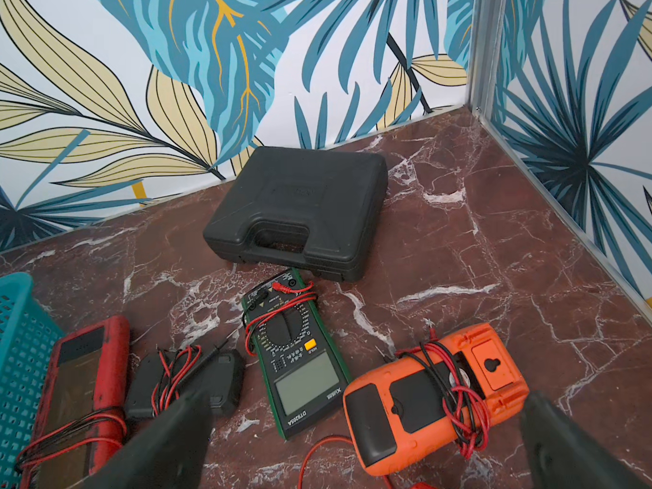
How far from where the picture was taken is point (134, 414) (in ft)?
1.25

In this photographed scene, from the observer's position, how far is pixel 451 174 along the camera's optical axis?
50.3 cm

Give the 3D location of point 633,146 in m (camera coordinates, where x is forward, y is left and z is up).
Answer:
(0.322, -0.349, 0.103)

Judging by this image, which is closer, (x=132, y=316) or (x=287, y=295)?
(x=287, y=295)

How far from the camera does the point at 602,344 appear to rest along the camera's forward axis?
1.065 ft

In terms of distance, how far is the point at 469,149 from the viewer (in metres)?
0.53

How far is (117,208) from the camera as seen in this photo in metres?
0.67

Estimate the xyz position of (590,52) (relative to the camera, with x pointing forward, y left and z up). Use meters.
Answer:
(0.340, -0.317, 0.214)

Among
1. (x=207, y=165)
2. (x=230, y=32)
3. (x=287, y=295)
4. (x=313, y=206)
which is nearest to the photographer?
(x=287, y=295)

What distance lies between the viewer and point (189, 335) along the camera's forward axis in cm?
46.4

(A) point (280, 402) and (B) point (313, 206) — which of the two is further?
(B) point (313, 206)

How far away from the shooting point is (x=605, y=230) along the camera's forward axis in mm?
405

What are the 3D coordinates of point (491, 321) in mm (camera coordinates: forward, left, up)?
(369, -198, -85)

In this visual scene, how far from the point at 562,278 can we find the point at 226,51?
565mm

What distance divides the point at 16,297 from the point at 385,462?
0.49 meters

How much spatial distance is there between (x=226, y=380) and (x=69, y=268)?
401 millimetres

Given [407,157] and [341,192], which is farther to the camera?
[407,157]

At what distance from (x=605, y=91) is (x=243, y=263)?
518 millimetres

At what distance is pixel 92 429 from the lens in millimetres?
380

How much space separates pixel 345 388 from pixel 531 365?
7.97 inches

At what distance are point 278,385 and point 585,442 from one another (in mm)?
332

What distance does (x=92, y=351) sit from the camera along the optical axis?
440 mm

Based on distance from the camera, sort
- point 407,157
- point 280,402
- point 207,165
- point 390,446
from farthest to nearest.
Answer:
point 207,165 → point 407,157 → point 280,402 → point 390,446
